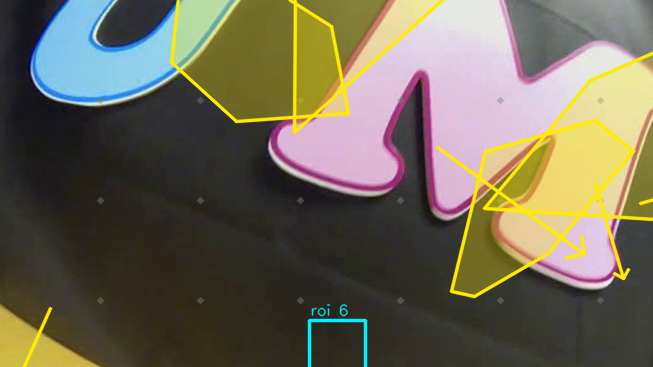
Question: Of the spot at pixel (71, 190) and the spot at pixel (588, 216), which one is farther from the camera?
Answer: spot at pixel (71, 190)

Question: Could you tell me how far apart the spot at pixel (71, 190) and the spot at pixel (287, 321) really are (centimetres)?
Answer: 33.5

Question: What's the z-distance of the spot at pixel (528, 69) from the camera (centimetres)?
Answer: 37.9

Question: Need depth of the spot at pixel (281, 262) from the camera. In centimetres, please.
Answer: 39.7

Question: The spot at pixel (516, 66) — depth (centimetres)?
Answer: 38.1

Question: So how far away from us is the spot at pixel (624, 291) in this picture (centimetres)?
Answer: 31.8

